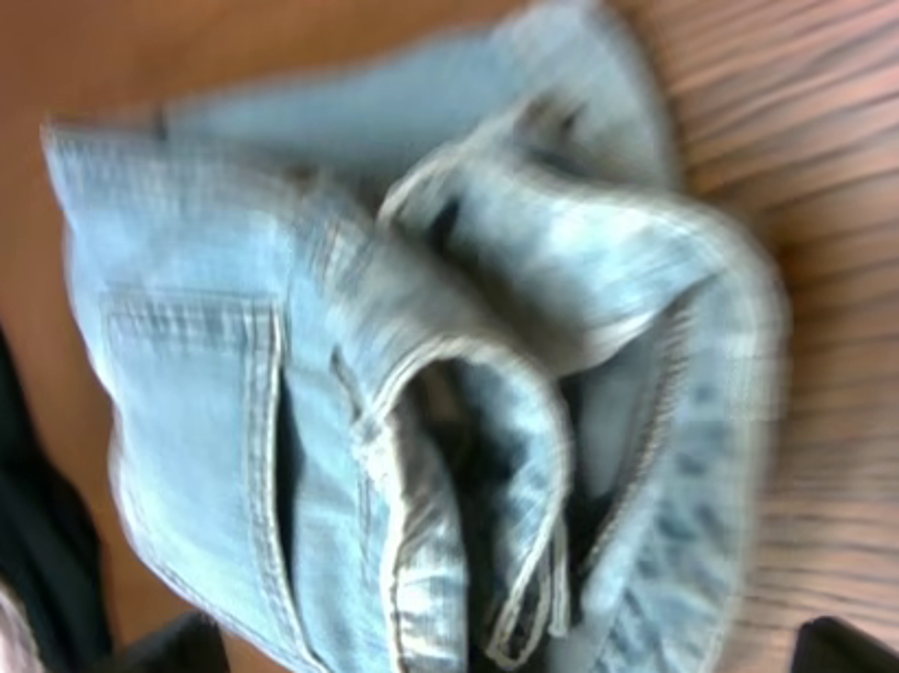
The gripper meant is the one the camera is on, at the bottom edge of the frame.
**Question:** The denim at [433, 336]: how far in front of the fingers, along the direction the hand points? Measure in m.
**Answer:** ~0.092 metres

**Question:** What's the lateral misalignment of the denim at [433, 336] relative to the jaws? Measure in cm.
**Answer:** 1.8 centimetres to the left

